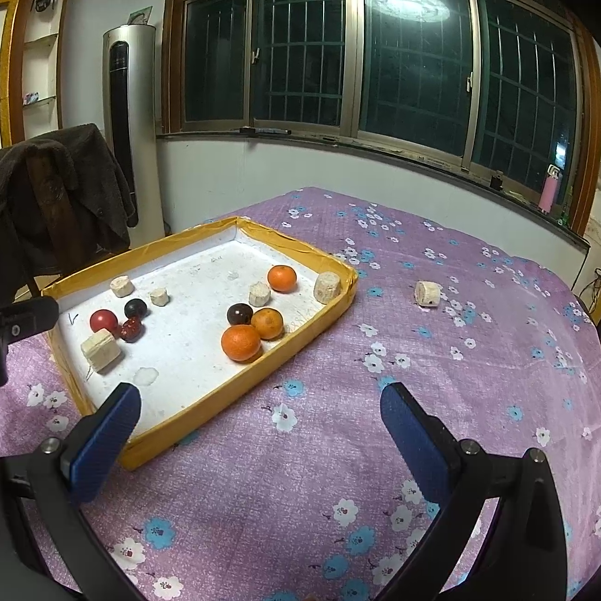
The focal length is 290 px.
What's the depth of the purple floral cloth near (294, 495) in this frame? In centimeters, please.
approx. 16.0 centimeters

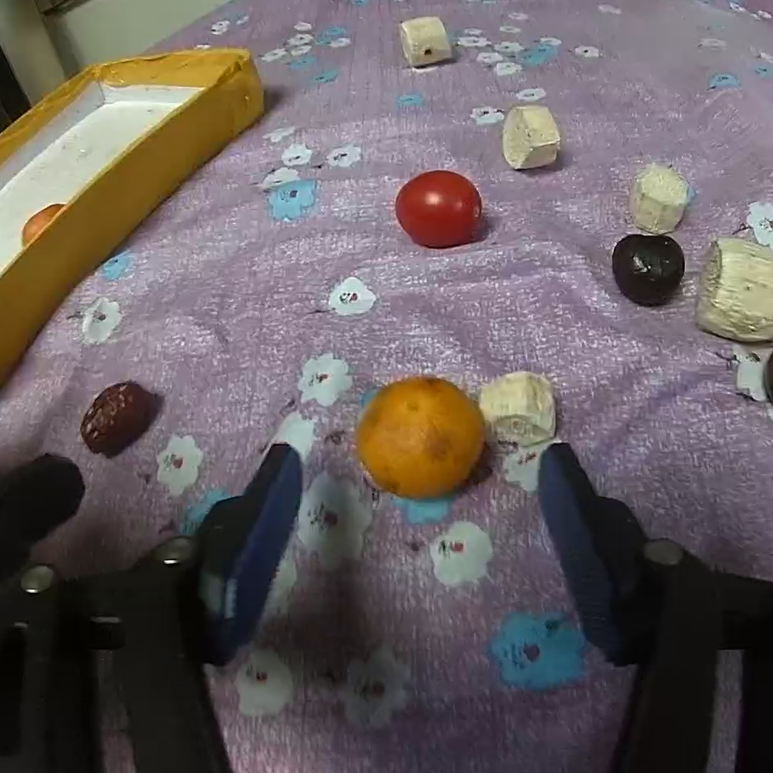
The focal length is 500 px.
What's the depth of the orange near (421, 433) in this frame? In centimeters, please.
approx. 11.3 centimeters

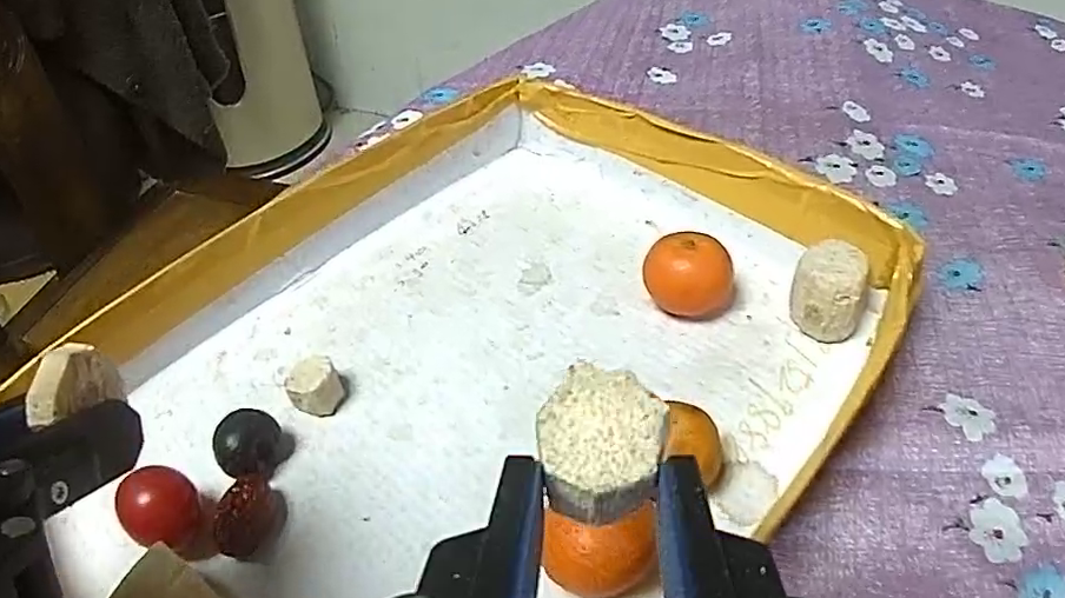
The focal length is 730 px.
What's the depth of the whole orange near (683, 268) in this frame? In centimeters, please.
approx. 26.5 centimeters

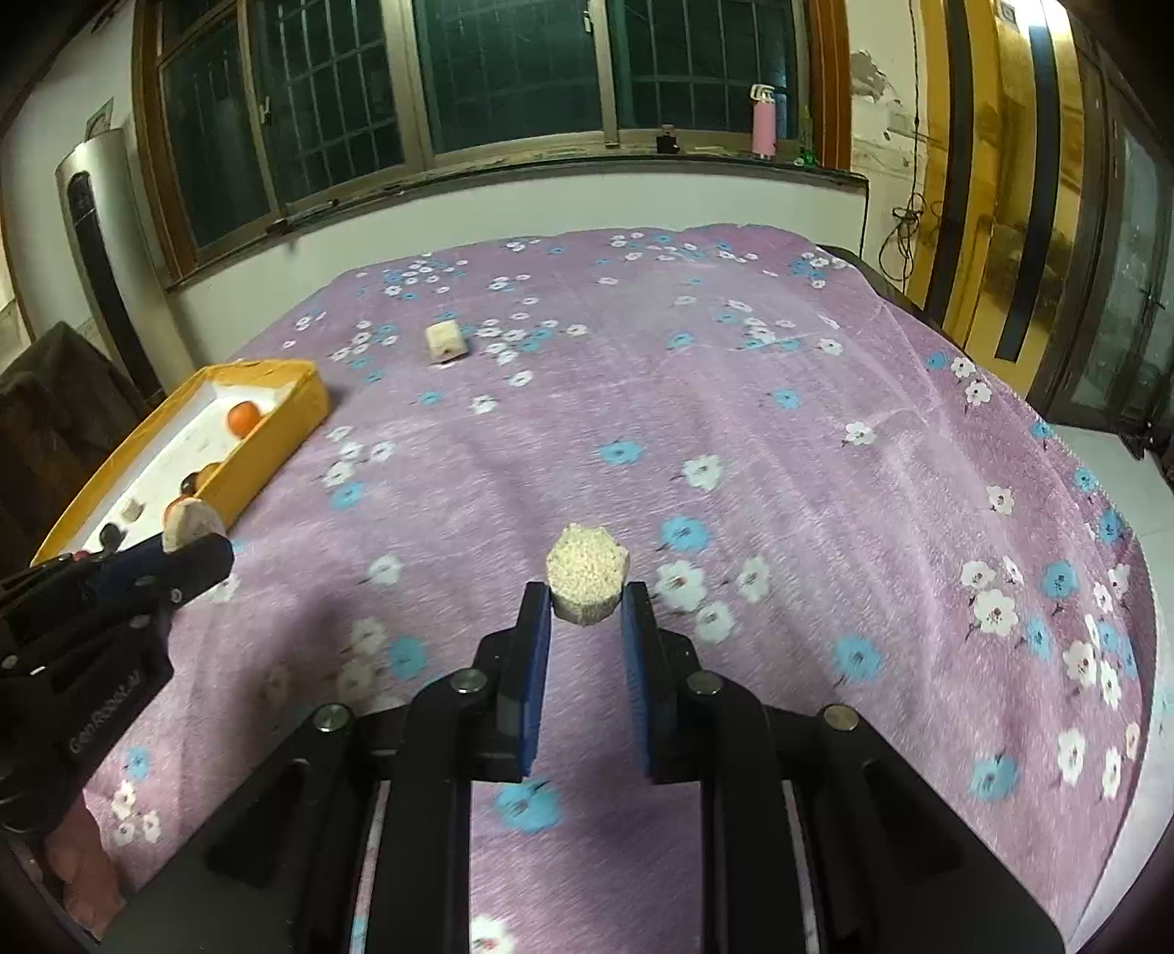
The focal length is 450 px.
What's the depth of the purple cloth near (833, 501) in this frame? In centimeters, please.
approx. 19.8 centimeters

